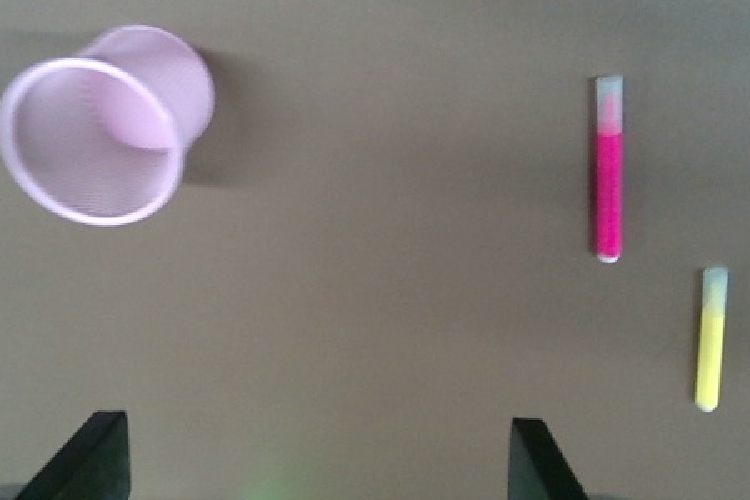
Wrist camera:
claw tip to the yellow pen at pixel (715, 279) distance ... 15.9 inches
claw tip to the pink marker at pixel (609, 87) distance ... 12.6 inches
